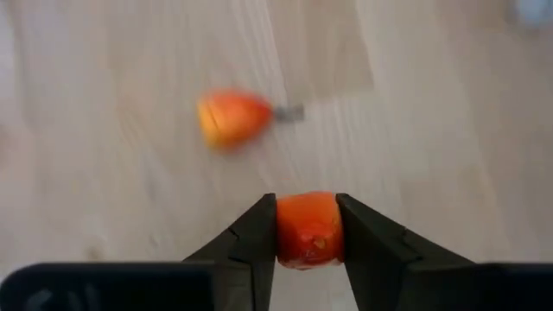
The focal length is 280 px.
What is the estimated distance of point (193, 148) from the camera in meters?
0.145

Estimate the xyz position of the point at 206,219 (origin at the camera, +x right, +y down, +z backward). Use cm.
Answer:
(-3.6, 3.2, -14.0)

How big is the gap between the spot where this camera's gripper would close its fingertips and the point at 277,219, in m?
0.024

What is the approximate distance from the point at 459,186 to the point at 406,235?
9.1cm

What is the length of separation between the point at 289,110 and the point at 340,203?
0.219 feet

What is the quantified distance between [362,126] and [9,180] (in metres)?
0.188

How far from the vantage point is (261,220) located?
0.260 feet

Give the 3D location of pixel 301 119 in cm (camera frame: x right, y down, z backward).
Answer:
(1.2, -1.9, -14.6)

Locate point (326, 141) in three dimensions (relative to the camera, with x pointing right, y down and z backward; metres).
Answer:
(0.025, -0.008, -0.144)

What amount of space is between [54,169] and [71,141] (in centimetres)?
1.7

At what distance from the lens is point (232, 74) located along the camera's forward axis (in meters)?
0.150

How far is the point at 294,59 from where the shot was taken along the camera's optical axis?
5.91 inches

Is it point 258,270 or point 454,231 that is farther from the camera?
point 454,231

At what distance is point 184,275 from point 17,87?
184mm

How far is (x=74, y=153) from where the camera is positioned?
0.480 ft

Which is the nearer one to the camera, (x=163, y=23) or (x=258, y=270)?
(x=258, y=270)

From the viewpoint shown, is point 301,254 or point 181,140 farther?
point 181,140

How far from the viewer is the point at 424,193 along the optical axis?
13.9cm

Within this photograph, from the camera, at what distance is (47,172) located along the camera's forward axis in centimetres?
14.5

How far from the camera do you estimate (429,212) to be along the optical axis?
0.452 ft

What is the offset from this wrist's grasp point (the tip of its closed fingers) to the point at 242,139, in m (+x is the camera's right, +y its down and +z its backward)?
(-0.027, -0.026, -0.020)

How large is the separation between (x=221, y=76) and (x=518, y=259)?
0.573 feet

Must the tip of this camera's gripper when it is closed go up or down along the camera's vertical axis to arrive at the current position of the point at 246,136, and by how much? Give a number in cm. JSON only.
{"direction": "up", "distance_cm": 2.8}

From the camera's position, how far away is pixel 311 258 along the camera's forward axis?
0.083 meters

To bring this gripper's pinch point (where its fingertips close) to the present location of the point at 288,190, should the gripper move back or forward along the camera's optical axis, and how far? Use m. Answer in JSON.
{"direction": "forward", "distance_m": 0.032}
